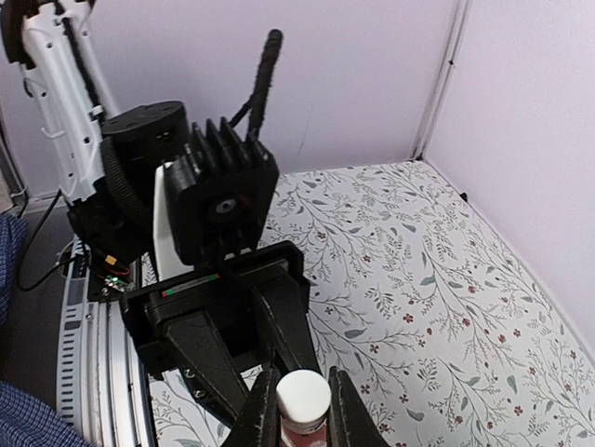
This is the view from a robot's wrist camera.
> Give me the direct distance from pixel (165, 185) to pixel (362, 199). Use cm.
~58.4 cm
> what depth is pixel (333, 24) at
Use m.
~0.550 m
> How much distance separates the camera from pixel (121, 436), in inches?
~10.9 in
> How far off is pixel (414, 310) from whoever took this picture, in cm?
~46.0 cm
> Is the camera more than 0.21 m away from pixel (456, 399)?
yes
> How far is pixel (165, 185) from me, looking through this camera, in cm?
~9.4 cm
